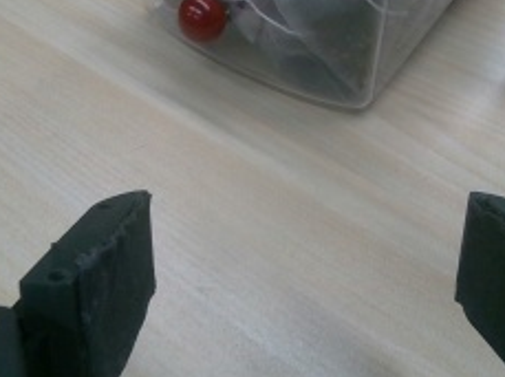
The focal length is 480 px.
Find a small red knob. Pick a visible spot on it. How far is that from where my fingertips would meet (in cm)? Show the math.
Where the fingertips would meet: at (299, 215), depth ≈ 11.2 cm
Small red knob: at (201, 9), depth ≈ 16.4 cm
Forward = object depth - fingertip depth = 16.4 - 11.2 = 5.2 cm
Right of the fingertips ≈ -2.9 cm
Down from the fingertips ≈ -6.7 cm
Total distance = √(forward² + right² + down²) = √(5.2² + (-2.9)² + (-6.7)²) = 9.0 cm
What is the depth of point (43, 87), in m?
0.19
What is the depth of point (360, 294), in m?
0.14
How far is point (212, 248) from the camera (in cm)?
14.7
